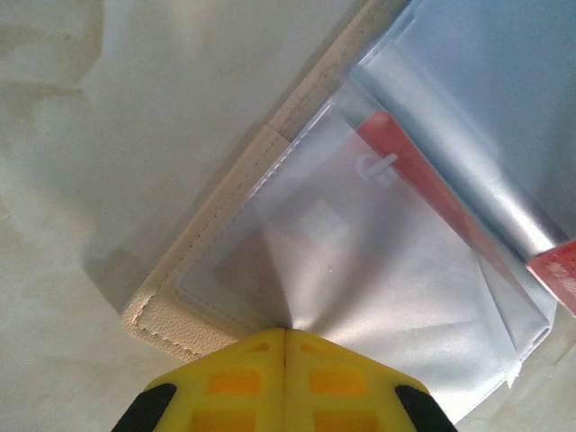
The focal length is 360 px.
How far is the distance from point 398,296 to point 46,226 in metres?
0.084

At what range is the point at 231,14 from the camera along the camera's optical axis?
7.0 centimetres

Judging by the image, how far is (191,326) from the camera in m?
0.088

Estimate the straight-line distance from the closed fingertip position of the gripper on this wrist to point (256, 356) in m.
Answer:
0.020

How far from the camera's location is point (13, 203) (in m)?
0.071

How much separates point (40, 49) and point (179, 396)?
0.067 meters

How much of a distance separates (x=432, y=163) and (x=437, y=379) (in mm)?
66

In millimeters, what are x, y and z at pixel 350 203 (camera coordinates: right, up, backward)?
(16, 4, -83)

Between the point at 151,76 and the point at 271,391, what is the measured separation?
6.4 cm

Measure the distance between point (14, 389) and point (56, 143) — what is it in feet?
0.196

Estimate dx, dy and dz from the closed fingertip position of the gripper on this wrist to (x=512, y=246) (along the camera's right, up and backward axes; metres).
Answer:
(0.063, 0.027, -0.004)

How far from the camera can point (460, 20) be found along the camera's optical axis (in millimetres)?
76

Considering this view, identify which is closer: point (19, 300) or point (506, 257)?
point (19, 300)

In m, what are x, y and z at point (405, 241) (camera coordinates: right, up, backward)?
(0.031, -0.006, -0.088)

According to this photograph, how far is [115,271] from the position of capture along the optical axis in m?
0.080

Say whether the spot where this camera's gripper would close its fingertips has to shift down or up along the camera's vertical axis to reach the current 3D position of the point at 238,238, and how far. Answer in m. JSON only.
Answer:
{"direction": "up", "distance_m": 0.030}

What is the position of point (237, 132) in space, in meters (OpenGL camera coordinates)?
(-0.010, 0.019, -0.077)

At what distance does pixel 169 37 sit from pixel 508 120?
8.0 cm

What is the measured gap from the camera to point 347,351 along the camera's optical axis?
0.255 ft

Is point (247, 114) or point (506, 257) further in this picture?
point (506, 257)

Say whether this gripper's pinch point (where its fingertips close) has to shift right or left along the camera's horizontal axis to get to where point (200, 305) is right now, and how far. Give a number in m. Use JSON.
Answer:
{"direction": "left", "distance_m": 0.021}

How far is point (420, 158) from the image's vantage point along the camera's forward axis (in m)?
0.083

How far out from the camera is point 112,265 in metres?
0.080

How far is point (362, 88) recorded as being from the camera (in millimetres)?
78
